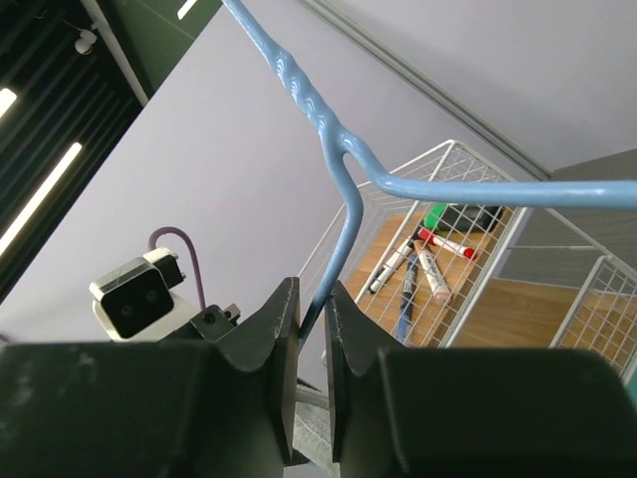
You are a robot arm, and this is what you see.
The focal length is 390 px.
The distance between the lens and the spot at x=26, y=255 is three hundred ten centimetres.
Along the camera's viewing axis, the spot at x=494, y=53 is eighty centimetres out.
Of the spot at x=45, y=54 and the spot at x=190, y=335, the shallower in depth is the spot at x=190, y=335.
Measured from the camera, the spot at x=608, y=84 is seventy-two centimetres away.
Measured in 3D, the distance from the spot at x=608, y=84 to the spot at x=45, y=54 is two hundred sixty-nine centimetres.
